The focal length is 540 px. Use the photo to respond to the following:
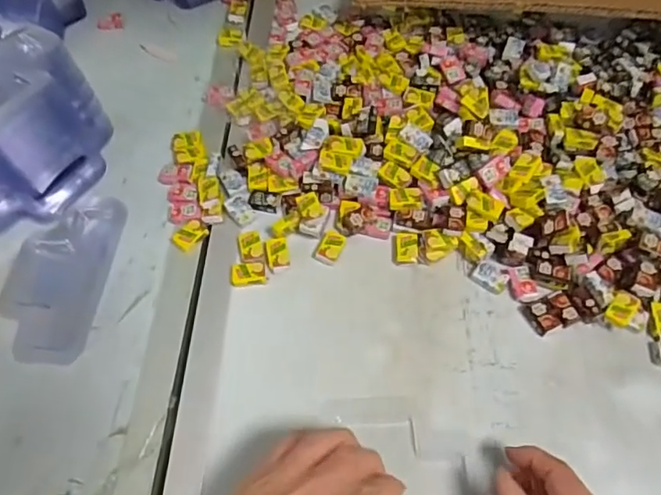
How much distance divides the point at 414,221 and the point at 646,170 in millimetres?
196

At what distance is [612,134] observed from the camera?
46.3 cm

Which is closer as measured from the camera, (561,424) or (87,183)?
(561,424)

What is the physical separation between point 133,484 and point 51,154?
255 mm

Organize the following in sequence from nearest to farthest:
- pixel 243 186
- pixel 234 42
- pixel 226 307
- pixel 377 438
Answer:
pixel 377 438
pixel 226 307
pixel 243 186
pixel 234 42

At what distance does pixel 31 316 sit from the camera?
0.412m

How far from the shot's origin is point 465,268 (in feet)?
1.426

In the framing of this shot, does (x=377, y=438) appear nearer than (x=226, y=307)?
Yes

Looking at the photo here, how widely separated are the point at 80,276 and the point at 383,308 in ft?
0.790

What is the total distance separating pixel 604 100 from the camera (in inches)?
18.86

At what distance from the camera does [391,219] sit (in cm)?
44.7

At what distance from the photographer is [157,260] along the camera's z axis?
0.444m

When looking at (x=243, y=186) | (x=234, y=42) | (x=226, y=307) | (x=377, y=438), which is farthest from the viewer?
(x=234, y=42)

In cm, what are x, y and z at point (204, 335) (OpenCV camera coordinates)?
(-9.4, 6.6, 40.8)

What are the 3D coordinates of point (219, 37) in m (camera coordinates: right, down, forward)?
(-0.115, -0.219, 0.567)

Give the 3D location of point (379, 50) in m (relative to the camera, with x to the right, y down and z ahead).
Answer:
(0.048, -0.193, 0.532)

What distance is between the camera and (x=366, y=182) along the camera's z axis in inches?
17.59

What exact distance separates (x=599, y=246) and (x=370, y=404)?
21.4 centimetres

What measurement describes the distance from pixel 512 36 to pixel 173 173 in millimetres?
363

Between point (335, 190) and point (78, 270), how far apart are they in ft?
0.713

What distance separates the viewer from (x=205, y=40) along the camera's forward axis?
578 mm

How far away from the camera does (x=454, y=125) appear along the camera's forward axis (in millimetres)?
456

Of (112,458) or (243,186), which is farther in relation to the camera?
(243,186)
